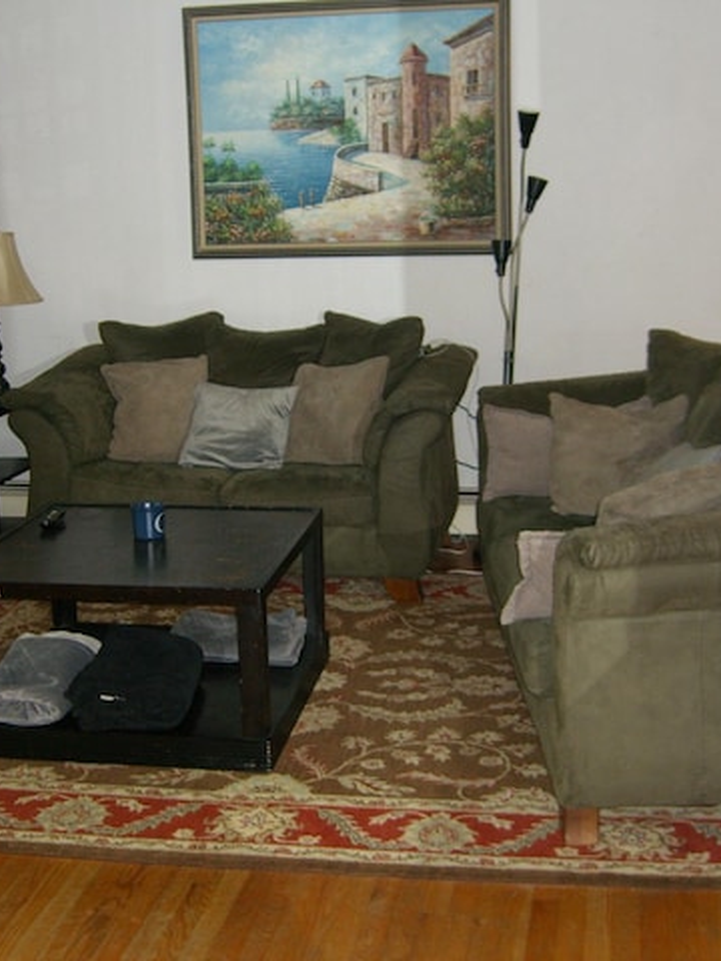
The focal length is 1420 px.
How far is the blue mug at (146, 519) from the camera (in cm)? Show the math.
Opposite edges: (148, 501), (148, 542)
Real span ≈ 12.2 cm
Apparent span = 542 - 501 = 41 px
Distance = focal length * real span / apparent span = 1420 * 12.2 / 41 = 422.5 cm
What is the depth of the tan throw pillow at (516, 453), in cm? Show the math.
Opposite edges: (490, 404), (490, 501)
Real span ≈ 33.5 cm
Apparent span = 501 - 404 = 97 px
Distance = focal length * real span / apparent span = 1420 * 33.5 / 97 = 490.4 cm
